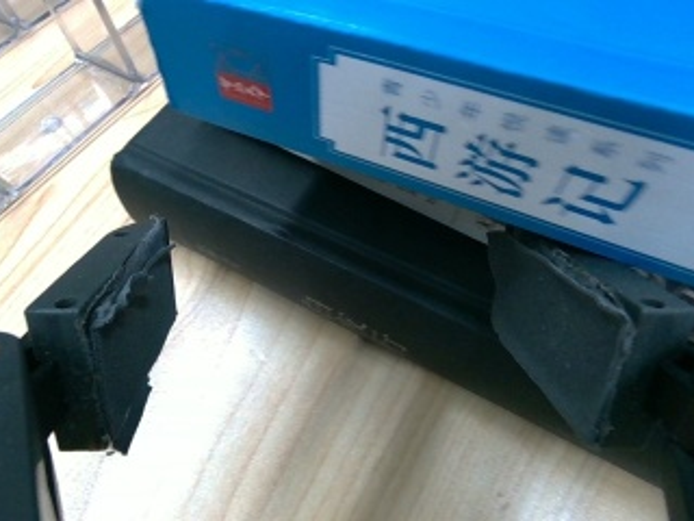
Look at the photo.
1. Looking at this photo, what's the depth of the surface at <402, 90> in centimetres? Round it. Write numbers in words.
Seven centimetres.
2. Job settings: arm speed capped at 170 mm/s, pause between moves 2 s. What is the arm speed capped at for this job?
The arm speed is capped at 170 mm/s.
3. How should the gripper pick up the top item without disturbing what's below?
Grip it firmly by its sides and lift it straight up so the item underneath doesn't slide.
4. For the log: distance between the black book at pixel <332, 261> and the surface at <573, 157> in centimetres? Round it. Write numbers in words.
Seven centimetres.
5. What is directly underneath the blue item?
A black book
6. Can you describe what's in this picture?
A gripper with two worn dark fingers is reaching toward a blue book with Chinese writing stacked on a black book on a pale wood-grain surface, with clear plastic at the upper left.
